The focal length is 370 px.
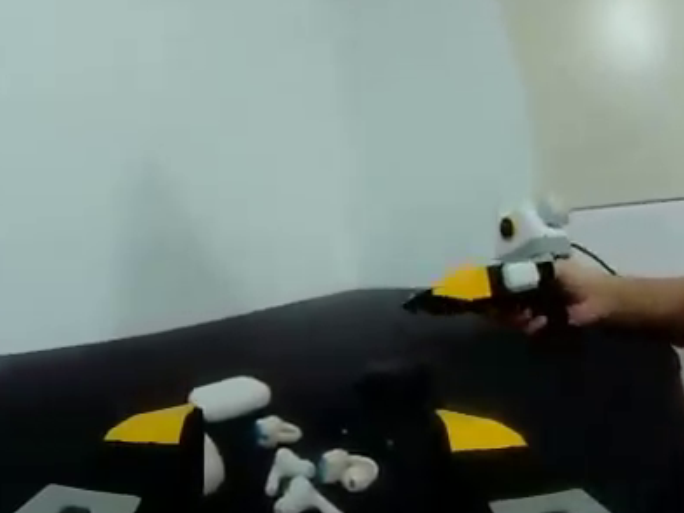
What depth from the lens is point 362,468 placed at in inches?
6.45

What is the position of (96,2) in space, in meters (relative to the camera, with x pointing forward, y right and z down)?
(0.470, -0.471, -0.494)

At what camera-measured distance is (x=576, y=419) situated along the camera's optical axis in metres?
0.180

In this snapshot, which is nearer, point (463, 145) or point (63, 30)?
point (63, 30)

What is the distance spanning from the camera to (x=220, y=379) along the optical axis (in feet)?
1.093

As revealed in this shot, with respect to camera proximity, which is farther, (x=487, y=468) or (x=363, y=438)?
(x=363, y=438)

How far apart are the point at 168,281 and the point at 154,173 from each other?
20.0 cm

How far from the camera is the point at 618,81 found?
0.542 meters

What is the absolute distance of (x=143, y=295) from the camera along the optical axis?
1.904ft

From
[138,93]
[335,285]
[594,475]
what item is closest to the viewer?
[594,475]

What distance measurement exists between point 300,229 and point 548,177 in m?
0.579

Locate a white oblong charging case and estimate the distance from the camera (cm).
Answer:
(231, 398), 24.9 cm

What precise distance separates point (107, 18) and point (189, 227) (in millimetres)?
465

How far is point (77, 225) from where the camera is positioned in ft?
1.605

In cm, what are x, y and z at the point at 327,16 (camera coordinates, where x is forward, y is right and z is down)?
(96.4, -3.6, -73.6)

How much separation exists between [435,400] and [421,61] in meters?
0.837

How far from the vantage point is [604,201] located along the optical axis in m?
0.610

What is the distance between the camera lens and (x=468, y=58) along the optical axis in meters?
0.752
